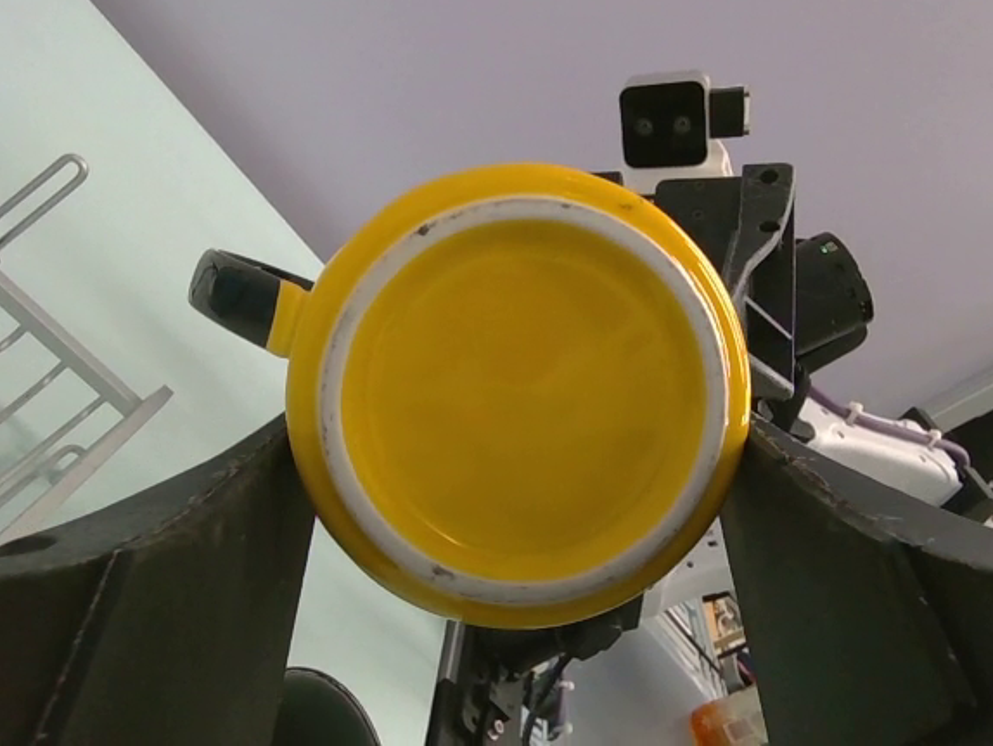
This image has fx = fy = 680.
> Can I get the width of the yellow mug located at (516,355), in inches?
Roughly 3 inches
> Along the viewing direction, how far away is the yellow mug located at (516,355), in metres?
Roughly 0.12 metres
